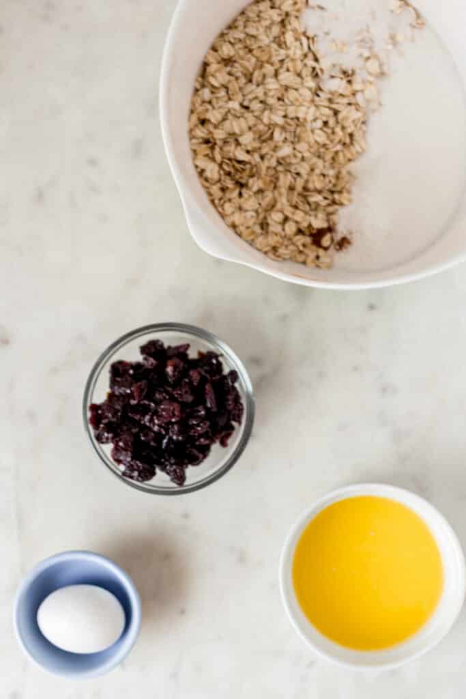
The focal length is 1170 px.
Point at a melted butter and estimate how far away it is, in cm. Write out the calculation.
Pixel: (367, 573)
Opposite edges: (346, 500), (389, 646)
Size in the image = sqrt((389 - 346)**2 + (646 - 500)**2) = 152 px
Actual size ~ 9.7 cm
Depth = focal length * actual size / size in the image = 1170 * 9.7 / 152 = 74.7 cm
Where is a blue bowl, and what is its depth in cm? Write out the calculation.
Pixel: (65, 577)
Opposite edges: (61, 675), (87, 551)
Size in the image = sqrt((87 - 61)**2 + (675 - 551)**2) = 127 px
Actual size ~ 7.8 cm
Depth = focal length * actual size / size in the image = 1170 * 7.8 / 127 = 71.9 cm
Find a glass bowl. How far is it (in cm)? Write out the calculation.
Pixel: (133, 353)
Opposite edges: (132, 332), (216, 479)
Size in the image = sqrt((216 - 132)**2 + (479 - 332)**2) = 169 px
Actual size ~ 10.5 cm
Depth = focal length * actual size / size in the image = 1170 * 10.5 / 169 = 72.7 cm
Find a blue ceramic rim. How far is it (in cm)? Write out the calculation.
Pixel: (119, 575)
Opposite edges: (36, 564), (128, 651)
Size in the image = sqrt((128 - 36)**2 + (651 - 564)**2) = 127 px
Actual size ~ 7.7 cm
Depth = focal length * actual size / size in the image = 1170 * 7.7 / 127 = 70.9 cm
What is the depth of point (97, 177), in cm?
75.3
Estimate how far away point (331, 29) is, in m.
0.73
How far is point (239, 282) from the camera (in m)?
0.75
